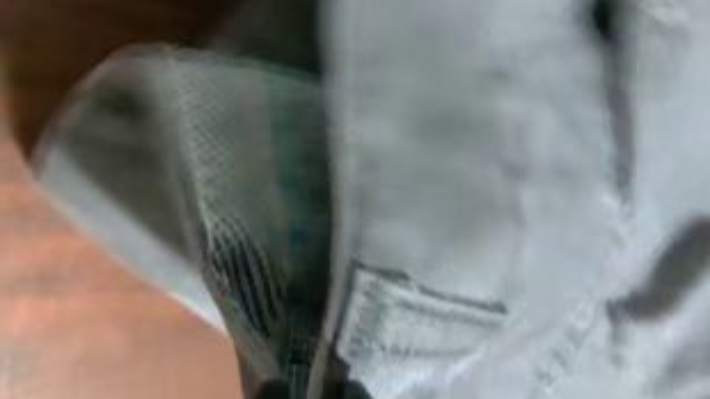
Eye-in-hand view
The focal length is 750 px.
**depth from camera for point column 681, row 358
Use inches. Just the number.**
15.2

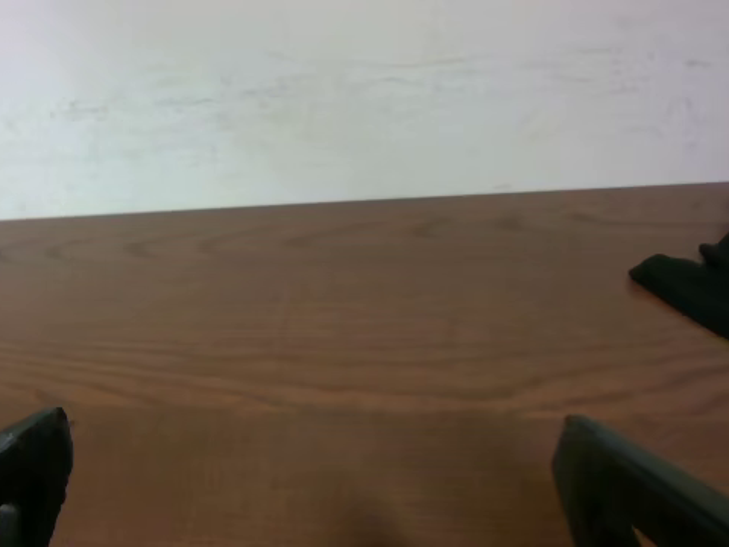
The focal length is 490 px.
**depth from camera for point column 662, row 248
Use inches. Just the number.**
18.7

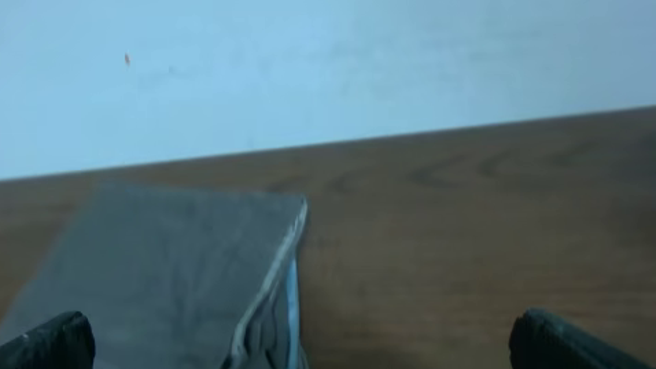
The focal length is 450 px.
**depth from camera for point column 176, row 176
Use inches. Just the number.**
25.4

